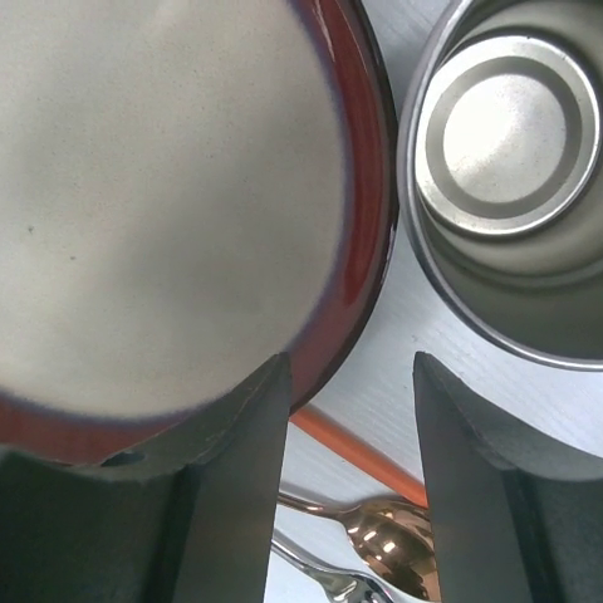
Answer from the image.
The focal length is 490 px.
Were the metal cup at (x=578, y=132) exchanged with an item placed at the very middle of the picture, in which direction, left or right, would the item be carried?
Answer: right
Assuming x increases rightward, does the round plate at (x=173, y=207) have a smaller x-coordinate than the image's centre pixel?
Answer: yes
